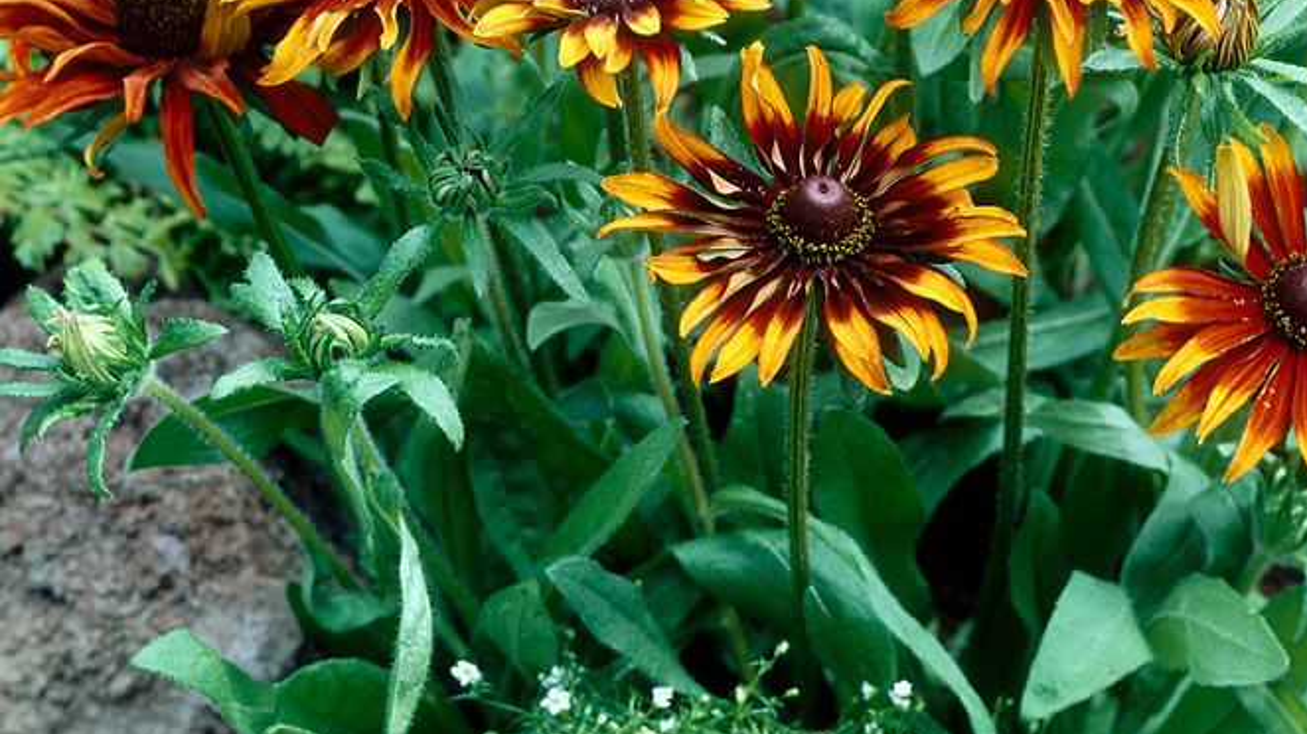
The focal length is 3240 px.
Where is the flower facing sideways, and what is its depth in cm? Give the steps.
Pixel: (820, 227)
Opposite edges: (611, 223), (1017, 235)
Apparent size = sqrt((1017 - 611)**2 + (235 - 223)**2) = 406 px
Real size ~ 7.4 cm
Depth = focal length * real size / apparent size = 3240 * 7.4 / 406 = 59.1 cm
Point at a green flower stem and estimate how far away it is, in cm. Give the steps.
Pixel: (1021, 298)
Opposite edges: (986, 606), (1045, 14)
Apparent size = sqrt((1045 - 986)**2 + (606 - 14)**2) = 595 px
Real size ~ 11.6 cm
Depth = focal length * real size / apparent size = 3240 * 11.6 / 595 = 63.2 cm
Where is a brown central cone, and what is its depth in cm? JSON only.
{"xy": [160, 0], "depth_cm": 63.5}
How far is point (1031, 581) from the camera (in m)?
0.708
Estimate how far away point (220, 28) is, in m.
0.627
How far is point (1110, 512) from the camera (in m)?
0.721
